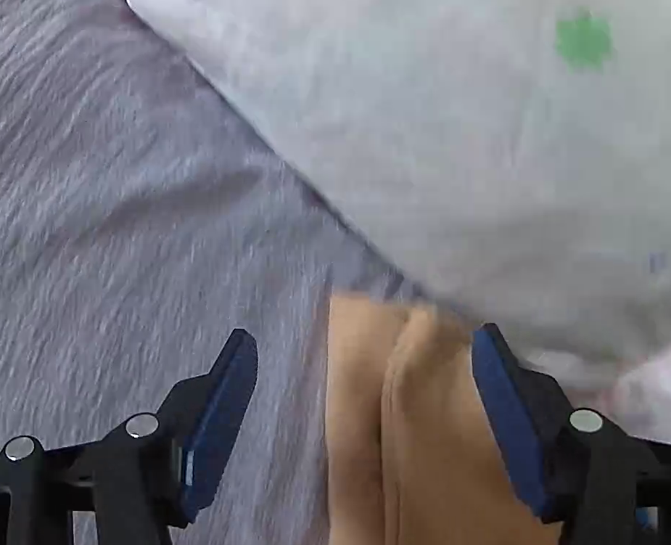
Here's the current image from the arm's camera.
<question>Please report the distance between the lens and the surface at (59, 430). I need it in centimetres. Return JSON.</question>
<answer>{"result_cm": 11.2}</answer>
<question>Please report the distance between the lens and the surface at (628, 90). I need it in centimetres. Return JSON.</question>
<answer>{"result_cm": 13.9}</answer>
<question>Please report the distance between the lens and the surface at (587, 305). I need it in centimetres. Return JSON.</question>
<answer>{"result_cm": 24.9}</answer>
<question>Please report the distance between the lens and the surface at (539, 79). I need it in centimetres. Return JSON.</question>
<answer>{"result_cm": 14.4}</answer>
